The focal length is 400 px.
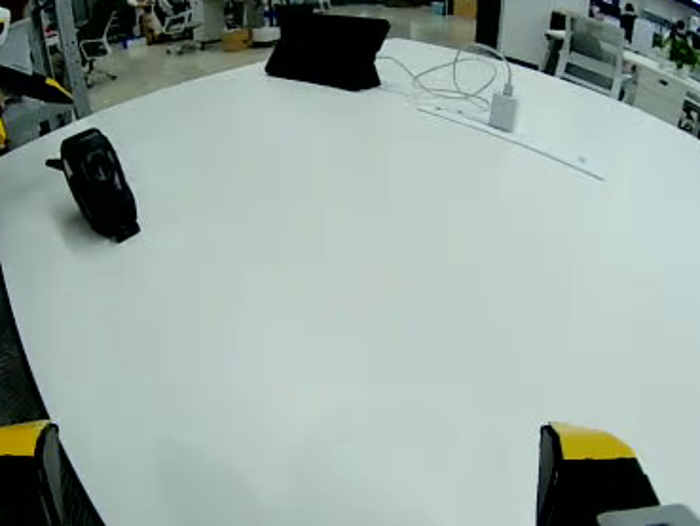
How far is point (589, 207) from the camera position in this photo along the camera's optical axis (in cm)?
40.5

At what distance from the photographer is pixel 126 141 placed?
1.587 feet

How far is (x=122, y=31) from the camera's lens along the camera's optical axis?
14.238ft

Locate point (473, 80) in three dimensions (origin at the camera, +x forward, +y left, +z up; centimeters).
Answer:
(77.8, -27.7, 38.2)

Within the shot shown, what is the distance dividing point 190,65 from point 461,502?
4.45 m

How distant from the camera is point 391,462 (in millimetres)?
194

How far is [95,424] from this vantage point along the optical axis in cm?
18.7

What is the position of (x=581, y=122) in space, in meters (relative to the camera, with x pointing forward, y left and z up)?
(0.647, -0.452, 0.255)

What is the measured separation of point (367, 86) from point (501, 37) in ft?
17.63

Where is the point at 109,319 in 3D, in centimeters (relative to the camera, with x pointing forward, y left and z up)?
(24.8, 16.9, -4.3)

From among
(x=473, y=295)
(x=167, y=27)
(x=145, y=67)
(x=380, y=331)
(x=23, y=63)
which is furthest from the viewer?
(x=167, y=27)

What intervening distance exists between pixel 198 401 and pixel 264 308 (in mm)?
82

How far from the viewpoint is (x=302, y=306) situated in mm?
274

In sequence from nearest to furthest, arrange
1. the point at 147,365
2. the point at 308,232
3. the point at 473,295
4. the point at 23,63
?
1. the point at 147,365
2. the point at 473,295
3. the point at 308,232
4. the point at 23,63

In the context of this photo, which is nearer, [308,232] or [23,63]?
[308,232]

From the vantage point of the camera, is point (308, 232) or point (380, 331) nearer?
point (380, 331)

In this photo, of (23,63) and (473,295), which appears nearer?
(473,295)

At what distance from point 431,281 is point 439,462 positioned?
5.57 inches

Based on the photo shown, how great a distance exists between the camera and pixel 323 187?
1.303ft

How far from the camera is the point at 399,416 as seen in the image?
0.706ft

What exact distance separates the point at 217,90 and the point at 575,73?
2.73 m

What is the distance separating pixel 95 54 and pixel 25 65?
163.03 inches

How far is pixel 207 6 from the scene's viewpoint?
13.390 ft
